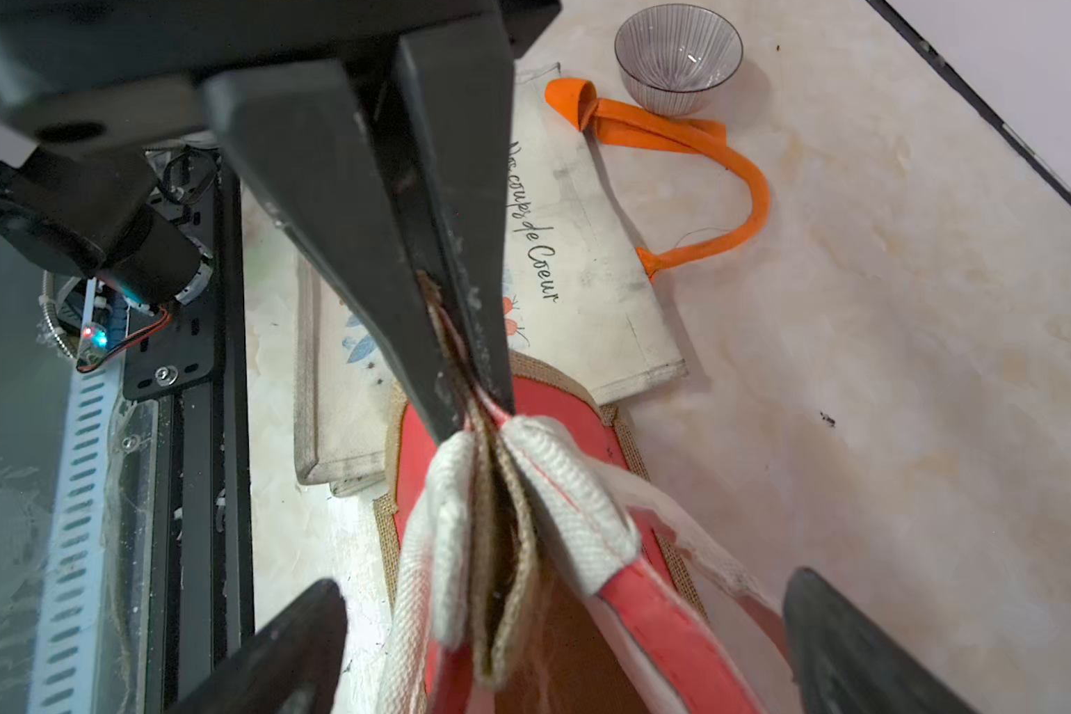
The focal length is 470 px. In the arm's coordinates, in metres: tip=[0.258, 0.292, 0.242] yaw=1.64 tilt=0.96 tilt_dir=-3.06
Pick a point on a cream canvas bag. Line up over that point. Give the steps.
Cream canvas bag: pixel (585, 283)
Spot straight below the gripper: (567, 603)
Offset right in the picture: about 0.011 m
Offset up in the picture: about 0.210 m
Picture right, in the arm's axes = (cos(yaw), sin(yaw)) = (cos(1.64), sin(1.64)) = (-0.069, 0.998)
Picture up, in the arm's axes = (-sin(yaw), cos(yaw)) = (-0.998, -0.069)
Move = offset right * picture right + offset up * picture up = 0.011 * (-0.069, 0.998) + 0.210 * (-0.998, -0.069) = (-0.210, -0.004) m
New position = tip + move = (0.258, 0.292) + (-0.210, -0.004) = (0.048, 0.288) m
Distance to move = sqrt((-0.210)^2 + (-0.004)^2) = 0.210 m
Lined up already (within 0.02 m)? 0.210 >= 0.02, so no
